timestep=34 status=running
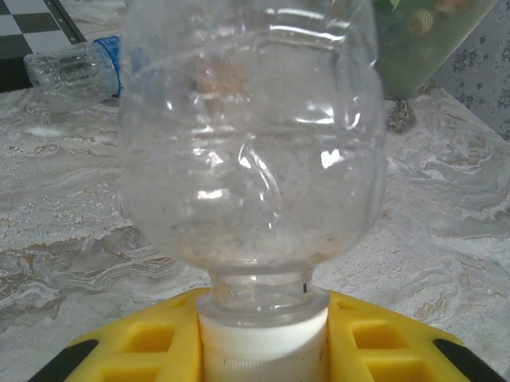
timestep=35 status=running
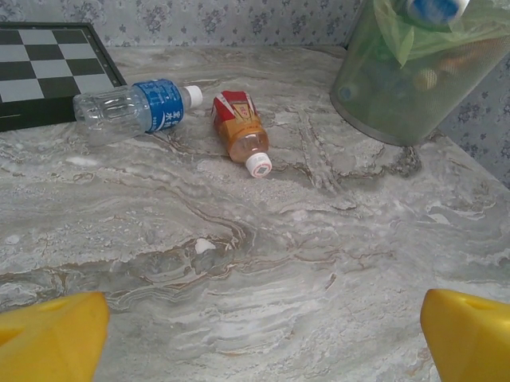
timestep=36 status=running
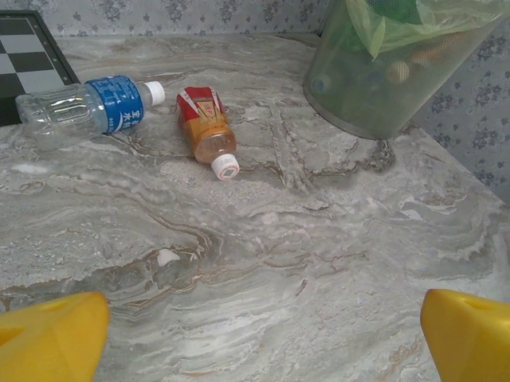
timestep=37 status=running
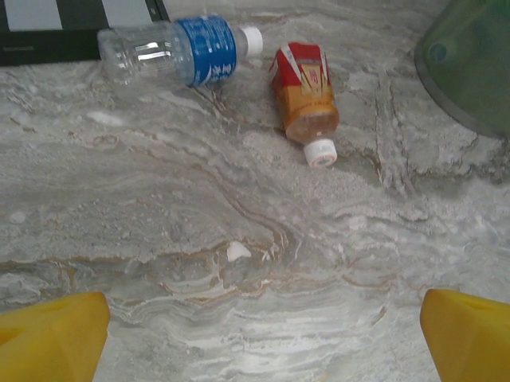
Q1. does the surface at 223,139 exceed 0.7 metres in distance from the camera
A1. Nope.

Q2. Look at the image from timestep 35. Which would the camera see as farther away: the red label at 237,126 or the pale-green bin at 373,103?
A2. The pale-green bin.

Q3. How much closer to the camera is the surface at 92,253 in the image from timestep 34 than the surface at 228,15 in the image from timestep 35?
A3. 0.37 metres.

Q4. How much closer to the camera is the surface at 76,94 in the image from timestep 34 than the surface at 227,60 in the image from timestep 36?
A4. 0.27 metres.

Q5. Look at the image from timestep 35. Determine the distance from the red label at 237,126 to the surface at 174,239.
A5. 0.16 metres.

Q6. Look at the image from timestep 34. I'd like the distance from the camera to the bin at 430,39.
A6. 0.44 metres.

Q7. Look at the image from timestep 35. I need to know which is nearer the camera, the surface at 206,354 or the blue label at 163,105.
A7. The surface at 206,354.

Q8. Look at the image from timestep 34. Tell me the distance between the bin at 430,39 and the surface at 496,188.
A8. 0.24 metres.

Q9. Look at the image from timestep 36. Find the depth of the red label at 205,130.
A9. 0.38 metres.

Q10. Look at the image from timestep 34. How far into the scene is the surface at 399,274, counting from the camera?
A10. 0.34 metres.

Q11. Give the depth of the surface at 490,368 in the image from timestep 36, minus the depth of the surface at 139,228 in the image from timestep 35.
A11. -0.27 metres.

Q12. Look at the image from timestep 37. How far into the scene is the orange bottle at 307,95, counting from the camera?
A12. 0.31 metres.

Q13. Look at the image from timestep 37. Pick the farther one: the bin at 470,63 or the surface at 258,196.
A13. The bin at 470,63.

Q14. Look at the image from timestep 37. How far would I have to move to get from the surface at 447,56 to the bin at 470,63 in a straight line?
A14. 0.03 metres.

